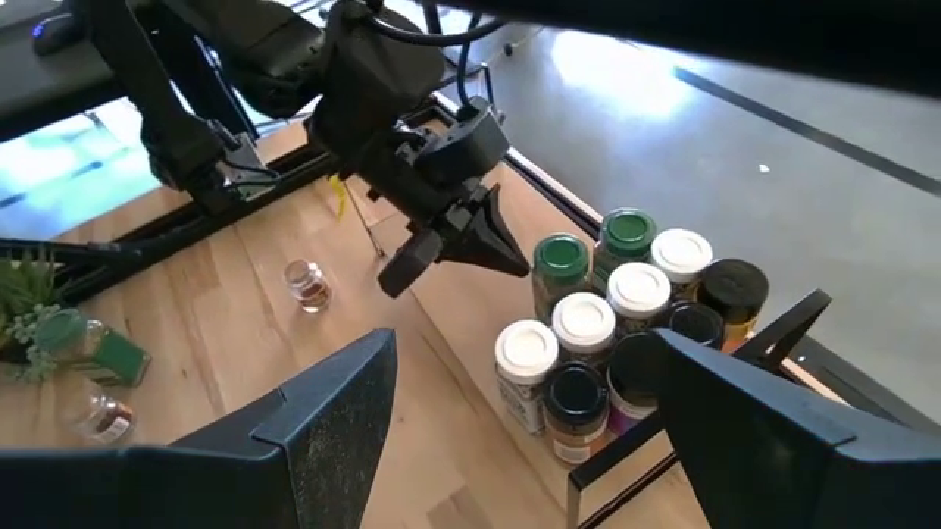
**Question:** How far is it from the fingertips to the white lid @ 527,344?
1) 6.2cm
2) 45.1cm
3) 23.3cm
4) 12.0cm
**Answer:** 3

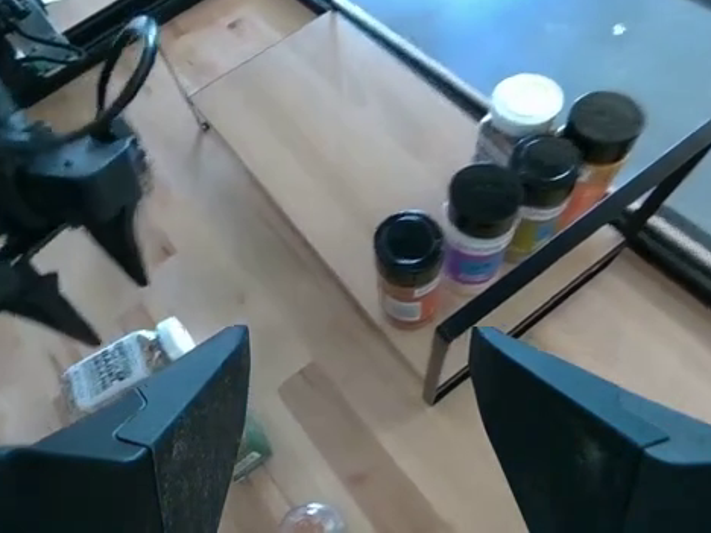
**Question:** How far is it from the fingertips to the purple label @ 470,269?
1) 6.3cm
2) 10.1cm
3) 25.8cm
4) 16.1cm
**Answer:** 3

